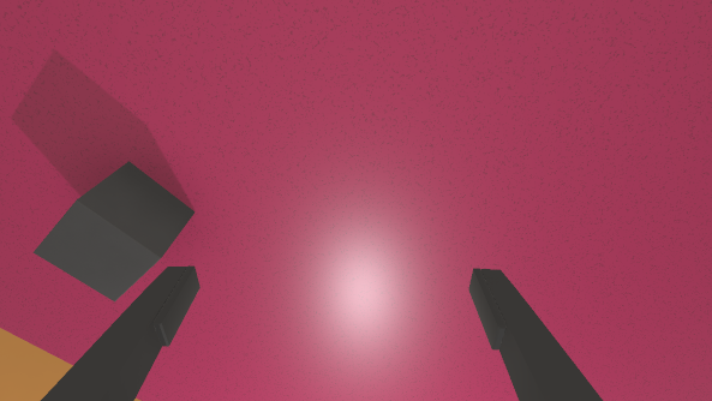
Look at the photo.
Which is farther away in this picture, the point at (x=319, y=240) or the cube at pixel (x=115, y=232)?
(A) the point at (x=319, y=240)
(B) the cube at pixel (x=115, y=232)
A
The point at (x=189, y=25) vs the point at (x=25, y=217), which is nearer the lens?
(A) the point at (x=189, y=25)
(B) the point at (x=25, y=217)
A
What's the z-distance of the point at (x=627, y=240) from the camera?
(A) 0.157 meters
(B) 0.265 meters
B
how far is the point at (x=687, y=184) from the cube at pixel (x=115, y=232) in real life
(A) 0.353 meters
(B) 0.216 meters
A
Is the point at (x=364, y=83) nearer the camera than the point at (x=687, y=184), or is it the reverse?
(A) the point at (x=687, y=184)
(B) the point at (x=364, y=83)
B
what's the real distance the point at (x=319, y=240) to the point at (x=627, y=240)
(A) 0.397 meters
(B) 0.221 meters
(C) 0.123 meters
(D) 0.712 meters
B
